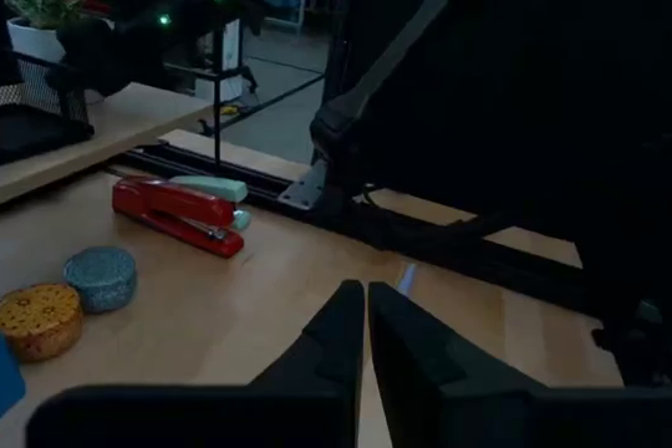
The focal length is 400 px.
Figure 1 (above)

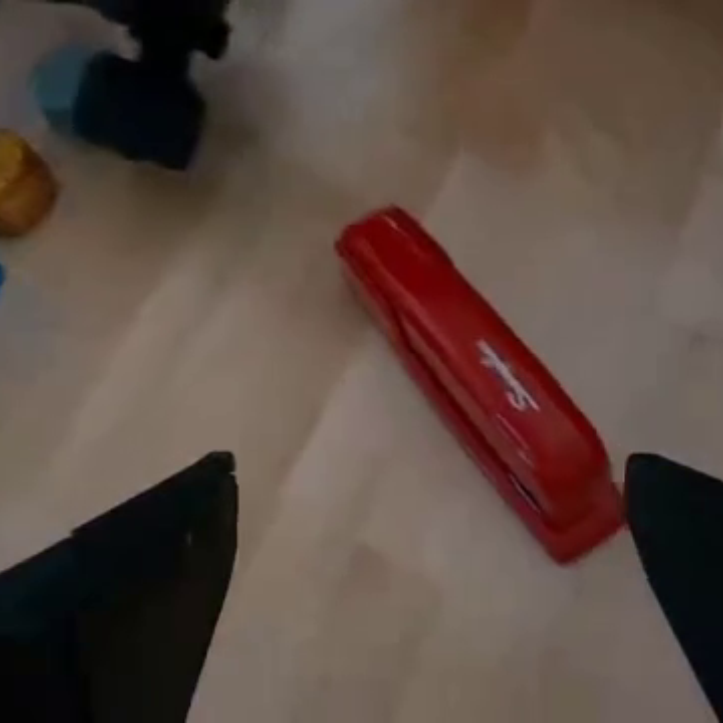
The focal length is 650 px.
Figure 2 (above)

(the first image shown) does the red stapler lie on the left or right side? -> left
